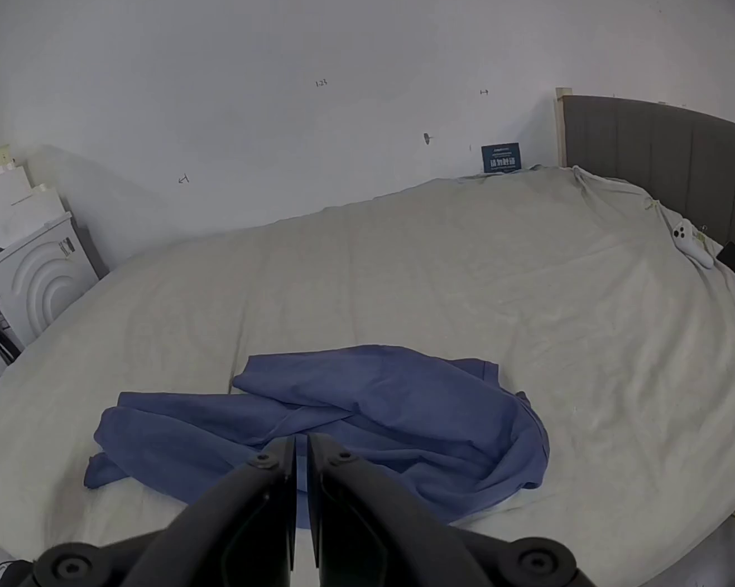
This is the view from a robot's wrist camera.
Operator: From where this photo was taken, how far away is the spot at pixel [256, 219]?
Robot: 1.225 m.
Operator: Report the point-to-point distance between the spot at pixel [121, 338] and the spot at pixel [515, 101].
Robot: 1.558 m.
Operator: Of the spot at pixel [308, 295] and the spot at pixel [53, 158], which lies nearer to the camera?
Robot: The spot at pixel [308, 295].
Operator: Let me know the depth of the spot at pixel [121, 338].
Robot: 0.574 m.
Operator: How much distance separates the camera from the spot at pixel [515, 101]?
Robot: 1.068 m.
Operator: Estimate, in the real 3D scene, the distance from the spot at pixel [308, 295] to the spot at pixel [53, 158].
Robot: 1.554 m.
